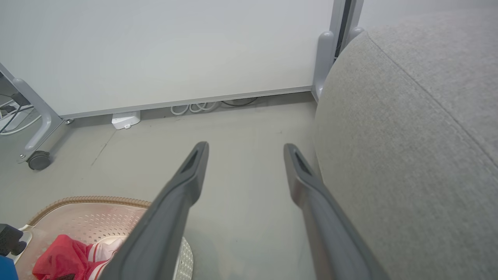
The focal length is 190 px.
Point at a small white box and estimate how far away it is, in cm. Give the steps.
Pixel: (125, 119)
Edge pixels: (111, 122), (140, 118)
Size in pixels = √((140 - 111)² + (122 - 118)²) = 29 px
Physical size ≈ 10.2 cm
Distance = focal length · physical size / size in pixels = 190 · 10.2 / 29 = 66.8 cm
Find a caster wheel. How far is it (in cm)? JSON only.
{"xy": [38, 160], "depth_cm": 58.8}
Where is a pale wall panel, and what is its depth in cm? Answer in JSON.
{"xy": [175, 50], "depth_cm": 52.0}
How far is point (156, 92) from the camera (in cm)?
61.8
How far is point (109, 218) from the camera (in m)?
0.363
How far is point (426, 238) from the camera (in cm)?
12.0
